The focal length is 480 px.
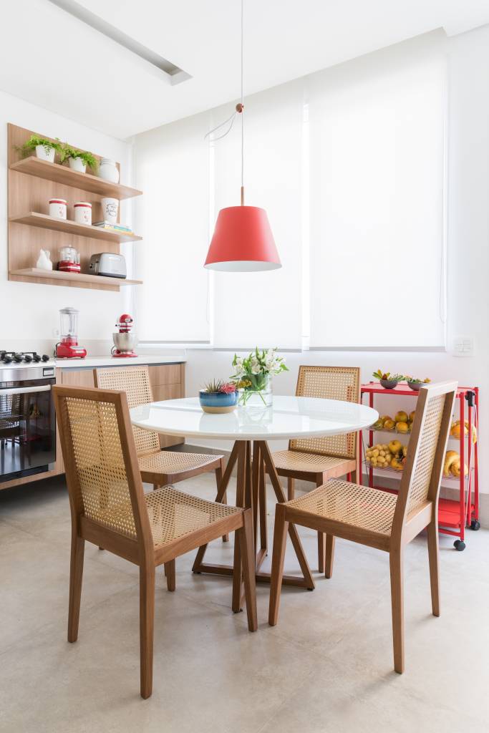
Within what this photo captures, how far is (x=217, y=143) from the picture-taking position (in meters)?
3.84

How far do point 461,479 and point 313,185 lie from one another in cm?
215

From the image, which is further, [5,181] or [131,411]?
[5,181]

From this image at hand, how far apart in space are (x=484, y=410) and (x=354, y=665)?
67.5 inches

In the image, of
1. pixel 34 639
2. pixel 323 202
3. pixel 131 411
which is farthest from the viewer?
pixel 323 202

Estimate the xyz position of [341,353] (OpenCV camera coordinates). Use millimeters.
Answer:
(658, -85, 3254)

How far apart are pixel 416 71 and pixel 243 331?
6.62 feet

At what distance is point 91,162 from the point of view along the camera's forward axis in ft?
12.2

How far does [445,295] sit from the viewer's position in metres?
2.85

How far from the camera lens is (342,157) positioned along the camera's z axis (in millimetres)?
3203

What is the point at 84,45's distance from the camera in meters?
2.91

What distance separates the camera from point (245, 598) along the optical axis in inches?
72.9

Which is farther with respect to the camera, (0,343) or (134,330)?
(134,330)

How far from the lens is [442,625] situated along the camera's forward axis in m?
1.76

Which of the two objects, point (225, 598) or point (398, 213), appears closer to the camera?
point (225, 598)

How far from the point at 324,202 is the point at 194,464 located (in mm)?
2040

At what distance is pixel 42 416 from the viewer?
3086 mm

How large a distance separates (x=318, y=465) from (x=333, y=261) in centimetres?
157

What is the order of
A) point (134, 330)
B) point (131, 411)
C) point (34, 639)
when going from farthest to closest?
point (134, 330), point (131, 411), point (34, 639)

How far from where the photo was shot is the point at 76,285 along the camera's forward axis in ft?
13.0

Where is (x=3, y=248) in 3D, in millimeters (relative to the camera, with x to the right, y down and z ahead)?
(-1751, -860, 3469)

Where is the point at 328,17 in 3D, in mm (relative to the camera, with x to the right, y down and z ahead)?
(464, -1915, 2623)

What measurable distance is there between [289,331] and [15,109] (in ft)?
8.52
